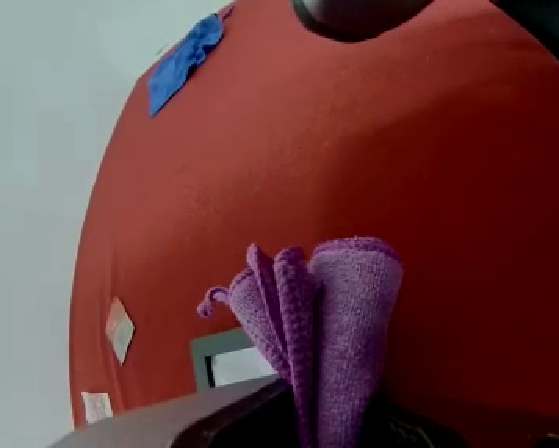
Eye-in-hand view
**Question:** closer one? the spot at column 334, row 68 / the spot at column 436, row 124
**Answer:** The nearer to the camera, of the spot at column 334, row 68 and the spot at column 436, row 124, is the spot at column 436, row 124.

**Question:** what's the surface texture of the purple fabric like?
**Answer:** it looks fuzzy and looped, like terry towelling.

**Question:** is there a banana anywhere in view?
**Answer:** no, there's no banana in view.

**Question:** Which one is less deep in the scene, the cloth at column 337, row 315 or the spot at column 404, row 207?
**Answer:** Between the spot at column 404, row 207 and the cloth at column 337, row 315, the nearer to the camera turns out to be the cloth at column 337, row 315.

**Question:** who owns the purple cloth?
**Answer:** can't tell from the photo

